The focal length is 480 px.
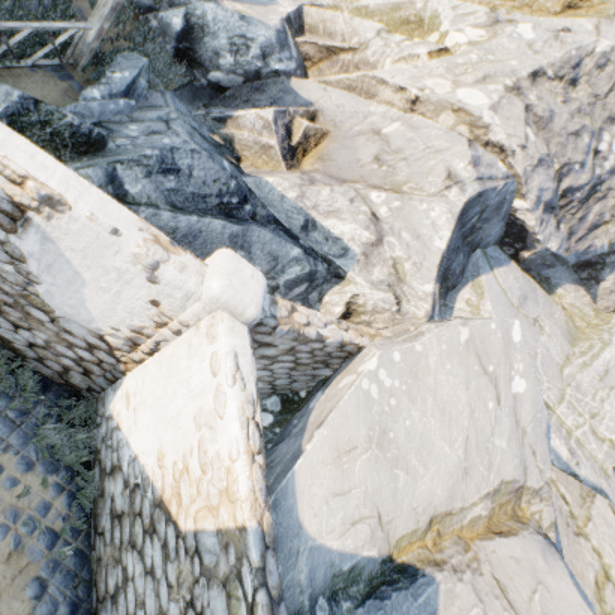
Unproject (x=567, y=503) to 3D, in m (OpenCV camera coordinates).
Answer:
(4.67, 3.61, 9.11)

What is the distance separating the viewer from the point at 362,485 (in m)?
5.70

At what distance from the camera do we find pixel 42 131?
272 inches

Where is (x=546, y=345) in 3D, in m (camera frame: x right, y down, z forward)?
(5.81, 1.02, 12.67)

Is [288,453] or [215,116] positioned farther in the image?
[215,116]

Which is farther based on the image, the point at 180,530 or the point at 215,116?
the point at 215,116

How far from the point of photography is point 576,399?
38.1 feet

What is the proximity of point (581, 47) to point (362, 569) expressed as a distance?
1370cm

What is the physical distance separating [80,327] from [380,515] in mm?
4216

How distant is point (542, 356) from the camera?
12007 mm

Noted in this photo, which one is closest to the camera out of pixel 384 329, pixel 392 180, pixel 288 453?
pixel 288 453

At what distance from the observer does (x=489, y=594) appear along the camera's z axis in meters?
5.59

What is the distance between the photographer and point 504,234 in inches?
568

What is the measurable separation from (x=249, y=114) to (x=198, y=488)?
8.31 meters

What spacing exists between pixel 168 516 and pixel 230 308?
231cm

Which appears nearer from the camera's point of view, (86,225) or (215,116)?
(86,225)

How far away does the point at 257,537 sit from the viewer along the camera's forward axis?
13.4 feet

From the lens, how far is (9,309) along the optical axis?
209 inches

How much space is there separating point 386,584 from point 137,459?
319cm

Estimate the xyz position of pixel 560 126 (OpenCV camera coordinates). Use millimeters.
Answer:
(6247, -4469, 13468)

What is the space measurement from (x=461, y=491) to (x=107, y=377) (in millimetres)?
4920

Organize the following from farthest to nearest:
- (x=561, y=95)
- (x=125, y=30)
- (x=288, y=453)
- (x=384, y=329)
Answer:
1. (x=561, y=95)
2. (x=125, y=30)
3. (x=384, y=329)
4. (x=288, y=453)

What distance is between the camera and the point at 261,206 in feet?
28.5
